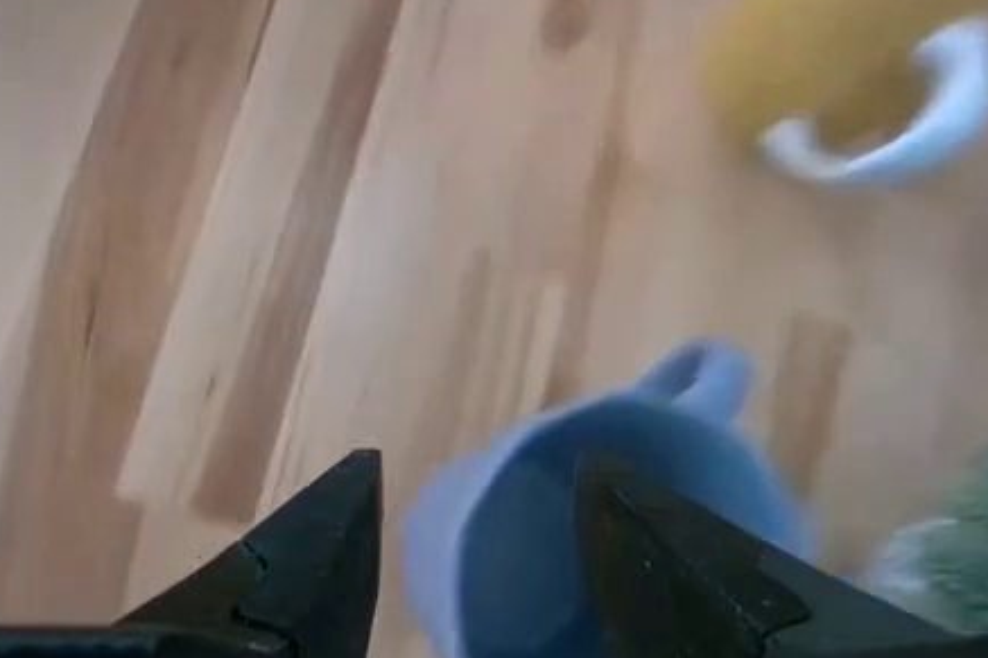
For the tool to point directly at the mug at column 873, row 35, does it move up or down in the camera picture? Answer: up
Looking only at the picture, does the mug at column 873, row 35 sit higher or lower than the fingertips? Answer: higher
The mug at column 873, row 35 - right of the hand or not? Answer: yep
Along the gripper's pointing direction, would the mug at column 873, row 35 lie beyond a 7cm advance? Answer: yep
